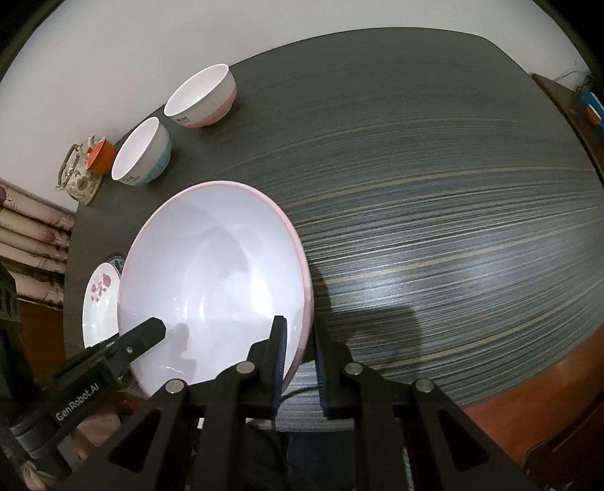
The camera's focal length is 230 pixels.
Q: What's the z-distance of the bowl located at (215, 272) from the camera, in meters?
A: ~0.19m
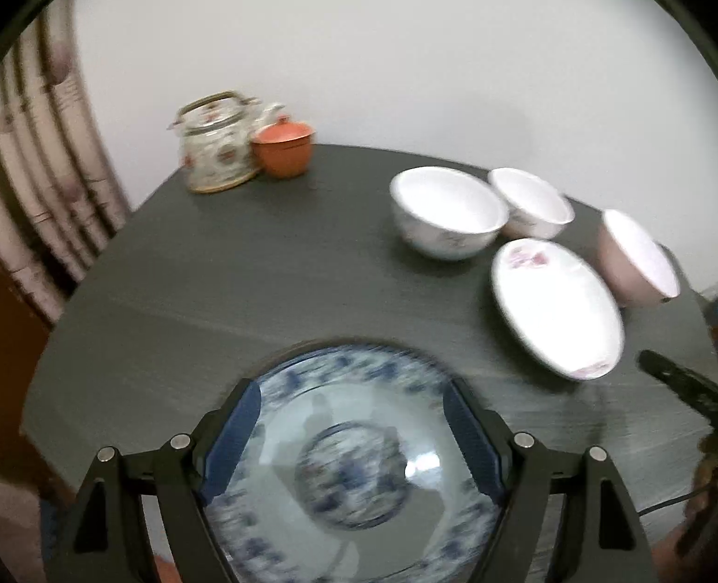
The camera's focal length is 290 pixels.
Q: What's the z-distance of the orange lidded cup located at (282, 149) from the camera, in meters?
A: ~0.33m
